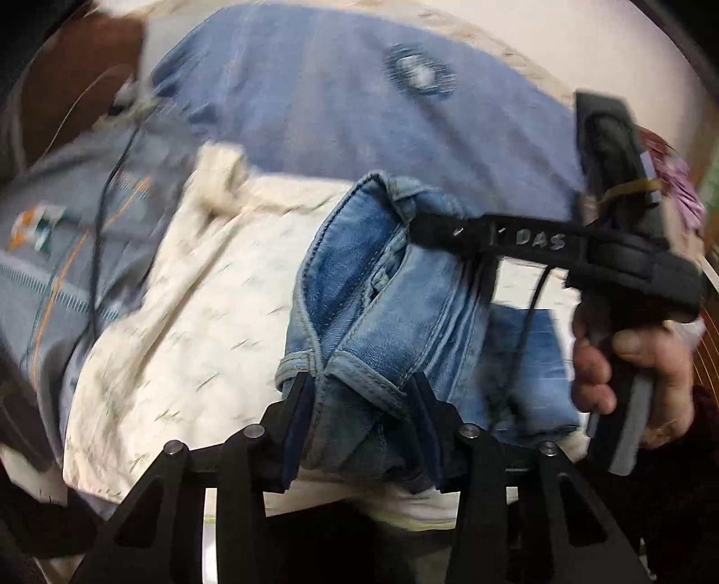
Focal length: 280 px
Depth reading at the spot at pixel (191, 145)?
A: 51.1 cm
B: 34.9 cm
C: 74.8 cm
B
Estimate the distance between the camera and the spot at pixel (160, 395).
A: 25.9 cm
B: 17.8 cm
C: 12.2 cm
B
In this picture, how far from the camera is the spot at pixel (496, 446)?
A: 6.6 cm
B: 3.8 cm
A
